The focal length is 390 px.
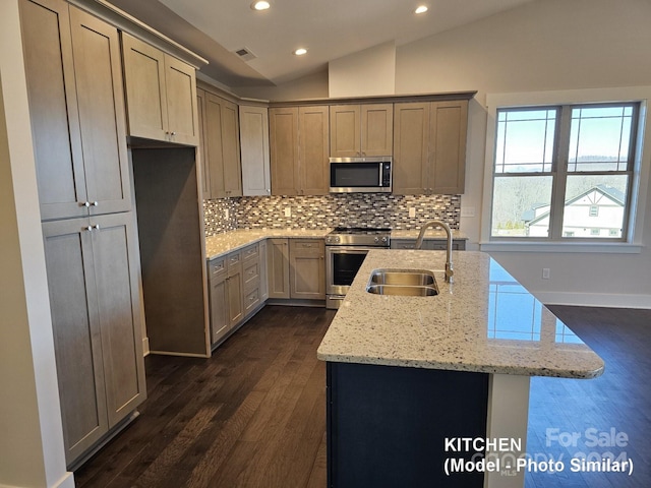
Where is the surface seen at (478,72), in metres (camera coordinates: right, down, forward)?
(1.78, -1.99, 4.48)

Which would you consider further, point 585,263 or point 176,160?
point 585,263

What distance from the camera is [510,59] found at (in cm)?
442

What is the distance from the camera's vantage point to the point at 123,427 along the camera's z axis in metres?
2.33

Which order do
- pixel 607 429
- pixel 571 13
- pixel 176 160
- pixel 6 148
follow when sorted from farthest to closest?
pixel 571 13 → pixel 176 160 → pixel 607 429 → pixel 6 148

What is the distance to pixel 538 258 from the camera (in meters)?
4.68

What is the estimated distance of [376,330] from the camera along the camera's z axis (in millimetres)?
1441

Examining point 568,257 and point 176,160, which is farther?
point 568,257

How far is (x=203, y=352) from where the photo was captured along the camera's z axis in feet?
10.8

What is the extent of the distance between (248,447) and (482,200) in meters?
3.82

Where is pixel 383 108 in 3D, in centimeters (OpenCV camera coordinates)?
(66, -154, 439)

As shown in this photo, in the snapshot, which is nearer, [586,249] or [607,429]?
[607,429]

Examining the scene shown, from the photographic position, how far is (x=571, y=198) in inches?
181

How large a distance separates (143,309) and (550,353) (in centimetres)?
308

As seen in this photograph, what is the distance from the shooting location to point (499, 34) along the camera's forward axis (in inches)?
173

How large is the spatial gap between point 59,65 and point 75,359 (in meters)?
1.40

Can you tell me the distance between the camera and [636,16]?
4.12 meters

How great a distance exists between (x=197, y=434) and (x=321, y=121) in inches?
137

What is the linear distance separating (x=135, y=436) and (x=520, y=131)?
190 inches

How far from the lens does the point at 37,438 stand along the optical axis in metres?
1.69

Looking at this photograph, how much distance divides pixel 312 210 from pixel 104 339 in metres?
3.21

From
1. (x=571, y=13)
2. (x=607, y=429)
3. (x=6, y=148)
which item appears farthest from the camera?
(x=571, y=13)

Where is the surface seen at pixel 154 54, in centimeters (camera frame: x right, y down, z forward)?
(-110, -122, 248)
